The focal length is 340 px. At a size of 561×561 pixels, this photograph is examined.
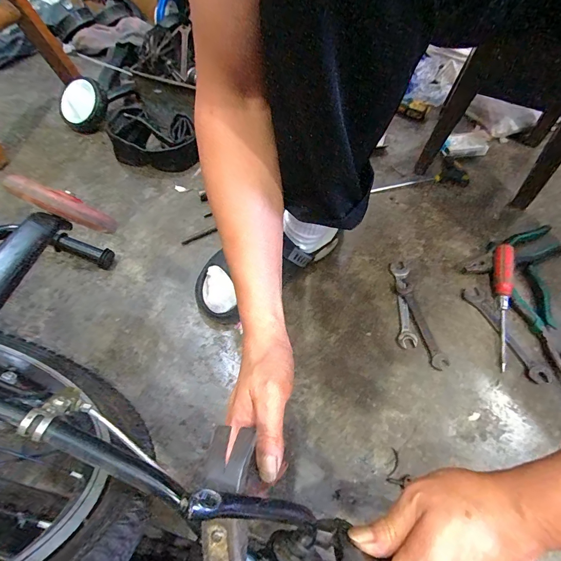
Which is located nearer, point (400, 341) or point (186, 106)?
point (400, 341)

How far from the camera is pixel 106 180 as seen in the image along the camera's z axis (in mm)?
685

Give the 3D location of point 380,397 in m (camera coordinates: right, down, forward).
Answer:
(0.137, 0.160, 0.470)

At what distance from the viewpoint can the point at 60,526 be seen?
8.39 inches

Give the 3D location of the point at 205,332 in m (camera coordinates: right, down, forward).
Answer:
(-0.113, 0.079, 0.520)

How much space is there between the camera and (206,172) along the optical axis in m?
0.336

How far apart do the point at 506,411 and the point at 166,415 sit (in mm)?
450

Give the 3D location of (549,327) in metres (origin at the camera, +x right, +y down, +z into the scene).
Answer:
(0.397, 0.069, 0.507)

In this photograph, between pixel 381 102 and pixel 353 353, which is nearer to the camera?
pixel 381 102

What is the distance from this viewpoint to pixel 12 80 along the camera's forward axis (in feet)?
2.816

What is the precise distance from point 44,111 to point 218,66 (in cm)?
71.6

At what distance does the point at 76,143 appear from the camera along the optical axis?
73.9cm

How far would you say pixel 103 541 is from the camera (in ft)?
0.669

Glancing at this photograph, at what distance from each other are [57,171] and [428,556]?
0.819 meters

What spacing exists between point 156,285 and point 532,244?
2.113 feet

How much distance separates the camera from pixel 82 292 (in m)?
0.545

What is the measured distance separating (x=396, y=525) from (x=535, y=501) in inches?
3.75

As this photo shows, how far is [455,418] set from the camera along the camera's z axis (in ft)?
1.492

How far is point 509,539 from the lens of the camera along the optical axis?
0.237 metres

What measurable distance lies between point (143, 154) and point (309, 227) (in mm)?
414

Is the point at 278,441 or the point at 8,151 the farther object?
the point at 8,151

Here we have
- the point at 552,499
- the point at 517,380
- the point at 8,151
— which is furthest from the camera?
the point at 8,151

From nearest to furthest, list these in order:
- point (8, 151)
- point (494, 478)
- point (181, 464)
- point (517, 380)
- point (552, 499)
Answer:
point (552, 499), point (494, 478), point (181, 464), point (517, 380), point (8, 151)
